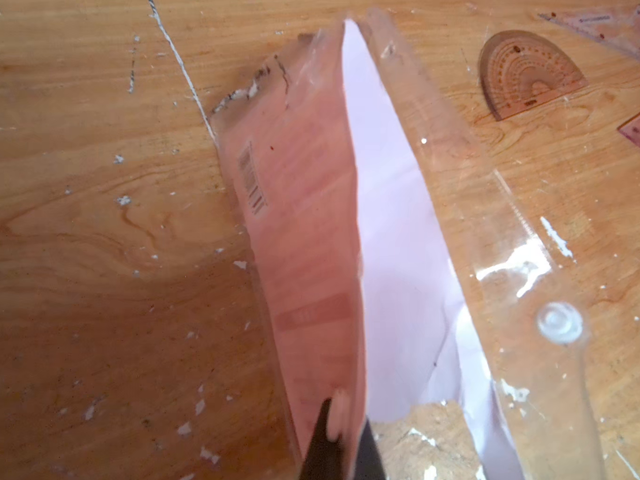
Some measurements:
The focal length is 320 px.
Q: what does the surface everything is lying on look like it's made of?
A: it looks like wood.
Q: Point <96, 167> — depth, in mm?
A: Roughly 142 mm.
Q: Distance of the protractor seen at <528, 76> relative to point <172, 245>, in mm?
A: Roughly 248 mm.
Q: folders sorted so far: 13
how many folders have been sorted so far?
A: 13 folders have been sorted so far.
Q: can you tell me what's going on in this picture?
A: a gripper is at the edge of a clear plastic folder with pinkish and white paper in it, lying on a worn surface near some see-through geometry tools.
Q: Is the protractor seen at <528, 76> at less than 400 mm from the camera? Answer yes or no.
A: Yes.
